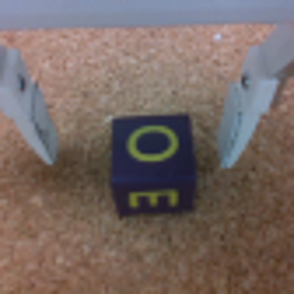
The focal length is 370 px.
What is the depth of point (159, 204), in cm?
16.0
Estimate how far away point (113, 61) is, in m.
0.23
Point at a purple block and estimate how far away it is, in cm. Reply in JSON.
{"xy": [155, 166], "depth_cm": 14.6}
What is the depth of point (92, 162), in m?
0.19
